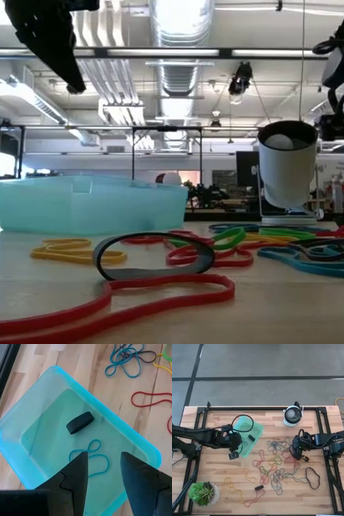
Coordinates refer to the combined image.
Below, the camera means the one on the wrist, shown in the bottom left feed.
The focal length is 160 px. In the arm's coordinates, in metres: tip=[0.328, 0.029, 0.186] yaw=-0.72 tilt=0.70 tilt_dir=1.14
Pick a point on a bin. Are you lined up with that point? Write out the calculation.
Bin: at (18, 432)
Spot straight below the gripper: (120, 473)
Offset right in the picture ≈ -0.218 m
Offset up in the picture ≈ 0.089 m
Picture right, in the arm's axes = (cos(yaw), sin(yaw)) = (cos(-0.72), sin(-0.72)) = (0.752, -0.659)
Picture up, in the arm's axes = (-sin(yaw), cos(yaw)) = (0.659, 0.752)
Move = offset right × picture right + offset up × picture up = -0.218 × (0.752, -0.659) + 0.089 × (0.659, 0.752) = (-0.105, 0.211) m
Goal = tip + move = (0.328, 0.029) + (-0.105, 0.211) = (0.223, 0.240) m
Distance to move = √((-0.105)² + 0.211²) = 0.236 m
Lined up (within 0.02 m)? 0.236 ≥ 0.02, so no
